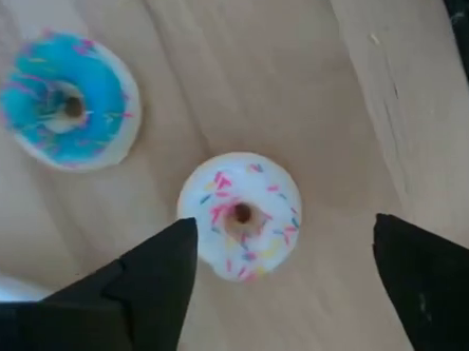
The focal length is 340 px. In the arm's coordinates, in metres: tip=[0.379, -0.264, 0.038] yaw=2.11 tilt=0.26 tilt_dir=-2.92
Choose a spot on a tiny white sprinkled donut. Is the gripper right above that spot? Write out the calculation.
Tiny white sprinkled donut: pixel (240, 216)
Spot straight below the gripper: (275, 211)
Gap right in the picture ≈ -0.013 m
Gap up in the picture ≈ -0.004 m
Picture right, in the arm's axes = (cos(yaw), sin(yaw)) = (cos(2.11), sin(2.11)) = (-0.513, 0.858)
Picture up, in the arm's axes = (-sin(yaw), cos(yaw)) = (-0.858, -0.513)
Move = gap right × picture right + gap up × picture up = -0.013 × (-0.513, 0.858) + (-0.004) × (-0.858, -0.513) = (0.010, -0.009) m
New position = tip + move = (0.379, -0.264) + (0.010, -0.009) = (0.389, -0.273) m
Distance to move = √(0.010² + (-0.009)²) = 0.013 m
Lined up (within 0.02 m)? 0.013 < 0.02, so yes
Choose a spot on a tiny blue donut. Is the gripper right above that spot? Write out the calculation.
Tiny blue donut: pixel (70, 101)
Spot straight below the gripper: (275, 211)
Gap right in the picture ≈ -0.077 m
Gap up in the picture ≈ 0.040 m
Picture right, in the arm's axes = (cos(yaw), sin(yaw)) = (cos(2.11), sin(2.11)) = (-0.513, 0.858)
Picture up, in the arm's axes = (-sin(yaw), cos(yaw)) = (-0.858, -0.513)
Move = gap right × picture right + gap up × picture up = -0.077 × (-0.513, 0.858) + 0.040 × (-0.858, -0.513) = (0.005, -0.087) m
New position = tip + move = (0.379, -0.264) + (0.005, -0.087) = (0.384, -0.351) m
Distance to move = √(0.005² + (-0.087)²) = 0.087 m
Lined up (within 0.02 m)? 0.087 ≥ 0.02, so no
